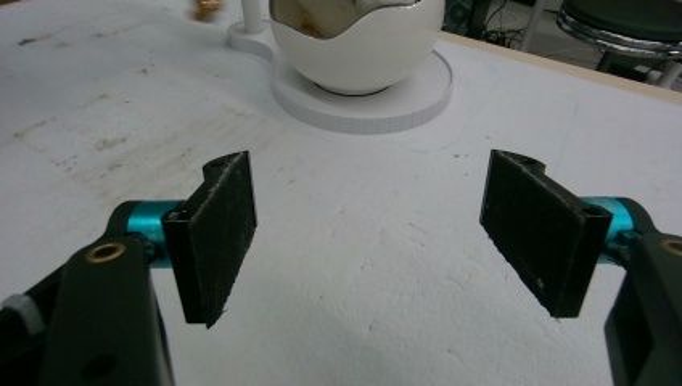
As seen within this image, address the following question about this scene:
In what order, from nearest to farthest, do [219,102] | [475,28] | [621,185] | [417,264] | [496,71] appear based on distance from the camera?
[417,264] → [621,185] → [219,102] → [496,71] → [475,28]

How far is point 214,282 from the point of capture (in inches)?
3.28

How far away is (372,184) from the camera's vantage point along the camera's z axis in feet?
0.773

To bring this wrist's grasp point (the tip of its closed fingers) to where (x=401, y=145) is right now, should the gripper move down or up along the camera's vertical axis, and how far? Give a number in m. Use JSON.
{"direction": "up", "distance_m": 0.042}

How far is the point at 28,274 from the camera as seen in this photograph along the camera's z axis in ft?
0.610

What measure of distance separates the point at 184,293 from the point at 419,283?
0.440 feet

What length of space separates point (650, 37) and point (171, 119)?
38.59 inches

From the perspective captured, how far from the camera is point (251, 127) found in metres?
0.278

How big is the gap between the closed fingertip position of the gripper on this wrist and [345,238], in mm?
95

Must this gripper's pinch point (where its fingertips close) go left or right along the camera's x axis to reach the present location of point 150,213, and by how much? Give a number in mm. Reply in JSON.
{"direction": "left", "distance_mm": 54}

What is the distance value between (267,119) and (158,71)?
0.145m

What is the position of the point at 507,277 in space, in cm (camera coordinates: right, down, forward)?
(9.0, 4.6, 18.8)

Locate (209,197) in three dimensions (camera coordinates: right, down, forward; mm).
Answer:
(-31, 1, 84)

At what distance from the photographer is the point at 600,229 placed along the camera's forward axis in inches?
2.87

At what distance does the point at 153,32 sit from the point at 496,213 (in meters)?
0.447

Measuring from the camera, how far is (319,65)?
0.822 ft

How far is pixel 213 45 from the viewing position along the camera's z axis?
1.262 ft

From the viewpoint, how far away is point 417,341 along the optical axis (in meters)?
0.164

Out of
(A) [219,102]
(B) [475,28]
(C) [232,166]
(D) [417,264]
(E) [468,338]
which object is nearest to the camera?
(C) [232,166]

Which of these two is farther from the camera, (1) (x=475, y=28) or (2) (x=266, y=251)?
(1) (x=475, y=28)

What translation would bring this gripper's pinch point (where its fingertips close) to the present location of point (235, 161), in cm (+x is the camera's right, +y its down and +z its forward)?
(-4.0, -1.6, -1.0)

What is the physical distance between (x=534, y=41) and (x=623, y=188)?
2103mm

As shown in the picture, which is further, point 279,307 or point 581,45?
point 581,45

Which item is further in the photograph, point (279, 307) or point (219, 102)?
point (219, 102)

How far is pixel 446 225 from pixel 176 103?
246 mm

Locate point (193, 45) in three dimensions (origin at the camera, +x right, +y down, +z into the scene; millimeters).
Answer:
(-162, -162, 384)

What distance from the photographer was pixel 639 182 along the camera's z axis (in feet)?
0.789
